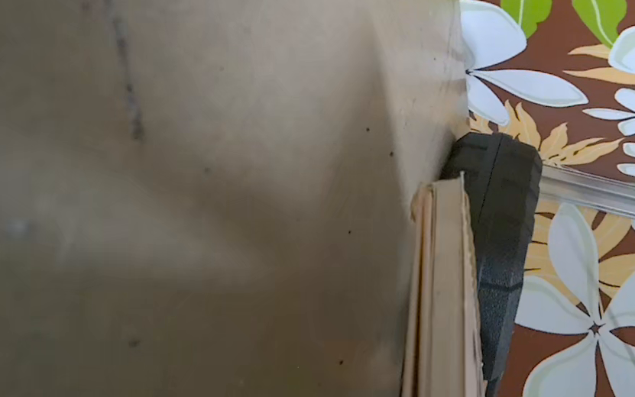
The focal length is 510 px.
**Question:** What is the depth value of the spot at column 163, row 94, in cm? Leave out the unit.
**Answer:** 8.1

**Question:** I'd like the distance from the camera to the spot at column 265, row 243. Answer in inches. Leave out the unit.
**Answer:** 4.9

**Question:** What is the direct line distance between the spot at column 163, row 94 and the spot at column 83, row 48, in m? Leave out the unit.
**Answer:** 0.015

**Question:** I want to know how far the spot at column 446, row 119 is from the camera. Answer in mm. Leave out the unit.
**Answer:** 328

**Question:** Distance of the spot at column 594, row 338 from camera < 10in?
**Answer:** no

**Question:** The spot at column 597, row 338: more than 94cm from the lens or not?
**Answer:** no

